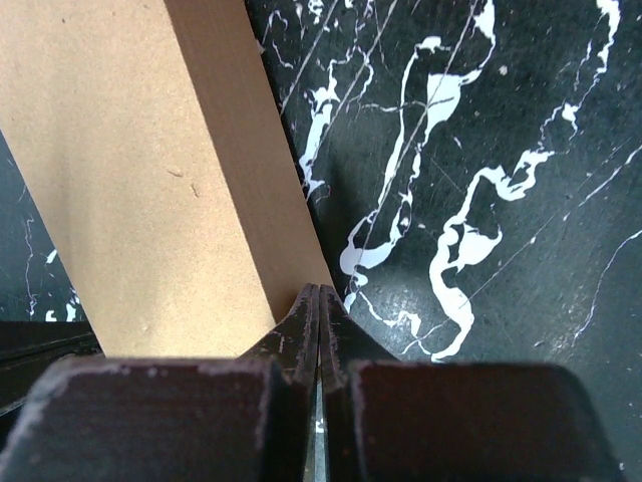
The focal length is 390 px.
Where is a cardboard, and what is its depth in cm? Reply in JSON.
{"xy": [141, 128], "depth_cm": 12.7}
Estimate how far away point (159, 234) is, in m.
0.138
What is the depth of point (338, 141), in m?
0.167
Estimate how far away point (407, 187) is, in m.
0.164
